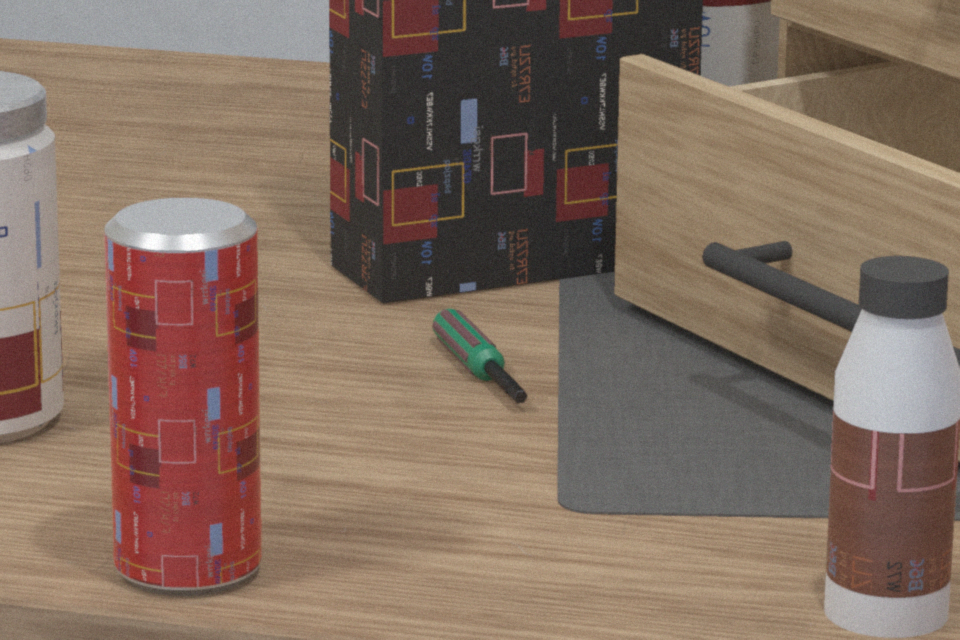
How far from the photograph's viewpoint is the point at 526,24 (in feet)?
4.799

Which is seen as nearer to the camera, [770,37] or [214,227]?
[214,227]

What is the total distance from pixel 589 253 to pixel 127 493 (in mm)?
405

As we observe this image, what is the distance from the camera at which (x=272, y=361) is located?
1404 mm

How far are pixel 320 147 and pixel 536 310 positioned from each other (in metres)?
0.286

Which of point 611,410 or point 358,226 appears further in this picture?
point 358,226

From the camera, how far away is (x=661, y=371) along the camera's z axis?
139.3 cm

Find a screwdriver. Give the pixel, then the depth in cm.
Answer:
[475, 351], 137.9 cm

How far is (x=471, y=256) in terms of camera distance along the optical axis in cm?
148.6

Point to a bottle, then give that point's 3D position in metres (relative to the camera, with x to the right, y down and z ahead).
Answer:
(894,456), at (0.141, 0.046, 1.117)

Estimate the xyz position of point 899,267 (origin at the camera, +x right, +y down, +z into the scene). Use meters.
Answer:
(0.143, -0.018, 1.120)

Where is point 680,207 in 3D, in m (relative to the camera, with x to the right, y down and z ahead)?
(0.086, -0.048, 1.411)

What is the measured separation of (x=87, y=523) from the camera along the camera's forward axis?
1230 millimetres

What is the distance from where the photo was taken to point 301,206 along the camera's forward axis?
1.620 meters

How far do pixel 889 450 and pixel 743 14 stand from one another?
0.484 metres

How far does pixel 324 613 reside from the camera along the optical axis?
1.154m

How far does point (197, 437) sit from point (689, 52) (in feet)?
1.443

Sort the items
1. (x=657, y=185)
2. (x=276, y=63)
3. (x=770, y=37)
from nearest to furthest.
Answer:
(x=657, y=185), (x=770, y=37), (x=276, y=63)

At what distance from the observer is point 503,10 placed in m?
1.456
